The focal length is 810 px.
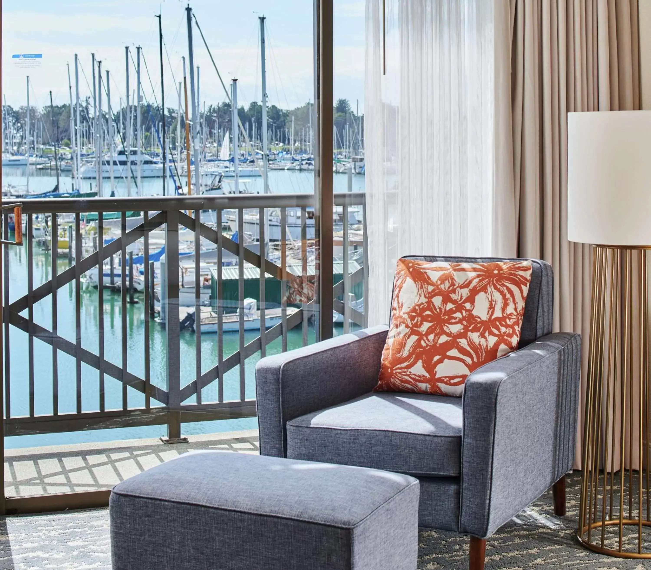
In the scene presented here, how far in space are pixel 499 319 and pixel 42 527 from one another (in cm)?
168

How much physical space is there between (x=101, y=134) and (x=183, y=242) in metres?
0.50

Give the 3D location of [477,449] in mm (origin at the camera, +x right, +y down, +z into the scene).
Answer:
(406, 441, 2164)

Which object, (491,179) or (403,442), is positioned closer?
(403,442)

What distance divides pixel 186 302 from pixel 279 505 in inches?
58.8

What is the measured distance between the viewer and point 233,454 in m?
2.12

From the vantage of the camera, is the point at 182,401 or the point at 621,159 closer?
the point at 621,159

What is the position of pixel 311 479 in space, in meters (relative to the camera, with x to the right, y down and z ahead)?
(-0.03, 0.45, 1.88)

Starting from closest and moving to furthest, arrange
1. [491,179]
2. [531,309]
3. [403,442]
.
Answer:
[403,442] → [531,309] → [491,179]

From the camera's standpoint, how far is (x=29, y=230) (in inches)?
114

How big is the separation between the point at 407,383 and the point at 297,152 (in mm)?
1066

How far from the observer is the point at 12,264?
2.88 metres

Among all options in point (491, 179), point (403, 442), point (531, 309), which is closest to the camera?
point (403, 442)

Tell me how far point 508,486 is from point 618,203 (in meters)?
0.88

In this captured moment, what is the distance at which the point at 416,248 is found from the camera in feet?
10.7

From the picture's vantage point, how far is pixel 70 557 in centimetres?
246

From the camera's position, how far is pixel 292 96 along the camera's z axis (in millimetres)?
3152

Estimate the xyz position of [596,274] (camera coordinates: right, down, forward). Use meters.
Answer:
(0.86, -0.03, 2.57)

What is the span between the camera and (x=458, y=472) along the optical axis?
221 centimetres

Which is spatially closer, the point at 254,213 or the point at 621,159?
the point at 621,159

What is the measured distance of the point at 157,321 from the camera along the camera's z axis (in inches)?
121

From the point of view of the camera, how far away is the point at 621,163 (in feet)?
7.65

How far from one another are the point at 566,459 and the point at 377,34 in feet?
5.70
